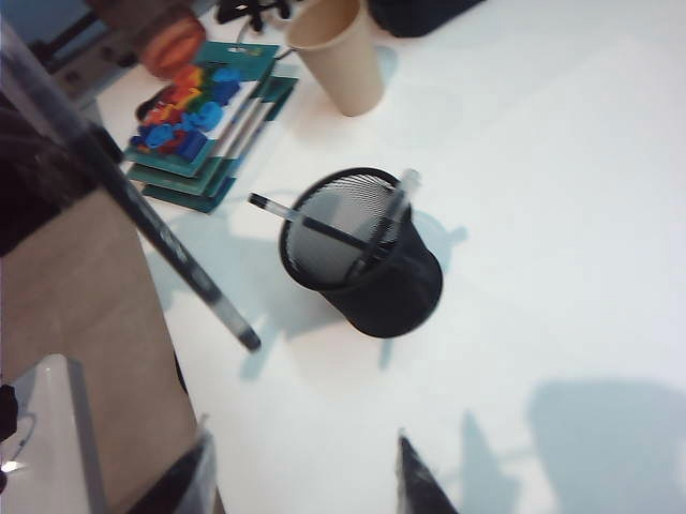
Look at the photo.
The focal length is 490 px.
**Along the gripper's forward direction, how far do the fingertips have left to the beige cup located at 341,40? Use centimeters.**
38.4

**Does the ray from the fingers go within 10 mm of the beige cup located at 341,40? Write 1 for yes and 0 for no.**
0

